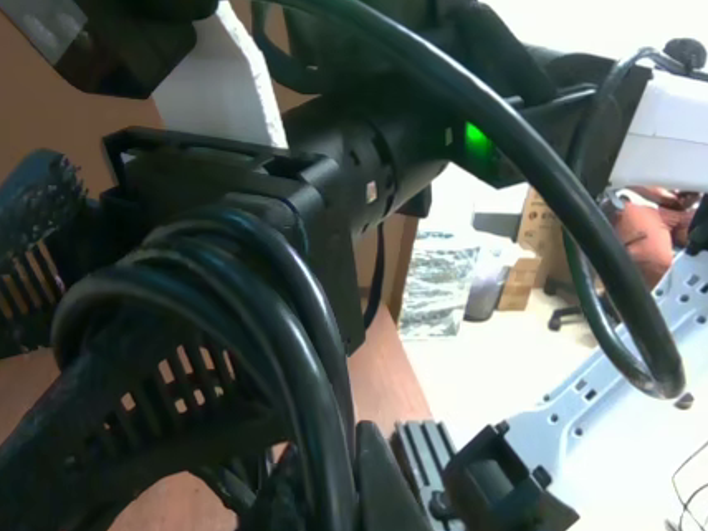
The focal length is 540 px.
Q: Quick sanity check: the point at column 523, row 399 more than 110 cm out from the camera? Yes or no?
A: Yes
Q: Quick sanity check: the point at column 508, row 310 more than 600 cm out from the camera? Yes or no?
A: No
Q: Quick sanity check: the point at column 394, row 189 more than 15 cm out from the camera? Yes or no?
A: Yes
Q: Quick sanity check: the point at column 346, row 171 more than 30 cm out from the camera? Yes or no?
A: No
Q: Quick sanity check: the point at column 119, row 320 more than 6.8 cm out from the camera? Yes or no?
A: Yes
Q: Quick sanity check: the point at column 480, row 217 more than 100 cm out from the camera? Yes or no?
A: Yes
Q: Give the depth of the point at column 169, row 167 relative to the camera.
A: 15.1 cm
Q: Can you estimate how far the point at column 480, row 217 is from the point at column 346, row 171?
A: 245.7 cm
